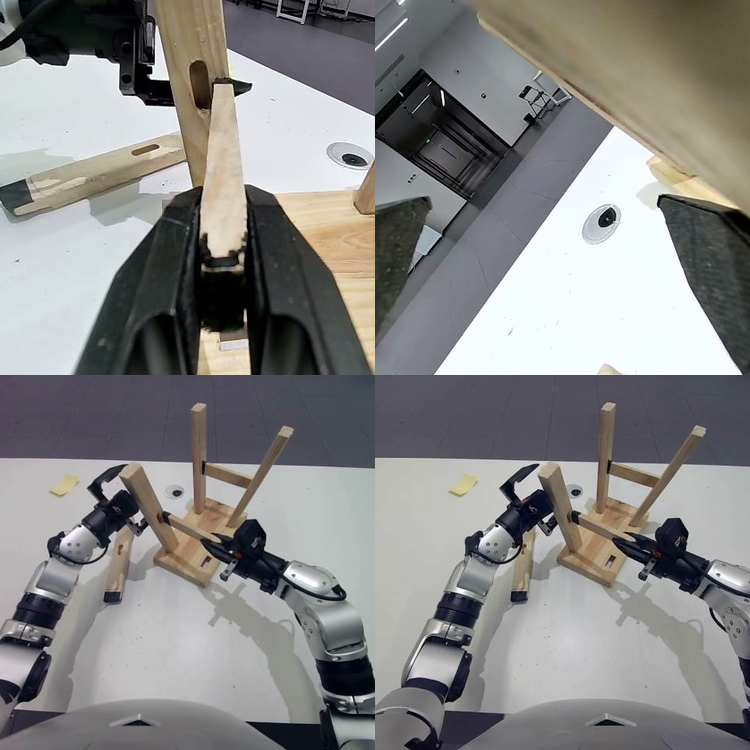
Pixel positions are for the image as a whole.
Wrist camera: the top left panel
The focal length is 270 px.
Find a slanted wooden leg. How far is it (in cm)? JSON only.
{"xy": [188, 26], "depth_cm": 14.2}
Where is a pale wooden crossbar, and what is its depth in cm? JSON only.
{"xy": [223, 161], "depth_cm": 9.2}
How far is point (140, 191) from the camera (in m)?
0.269
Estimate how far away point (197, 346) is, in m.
0.066
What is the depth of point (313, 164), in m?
0.331
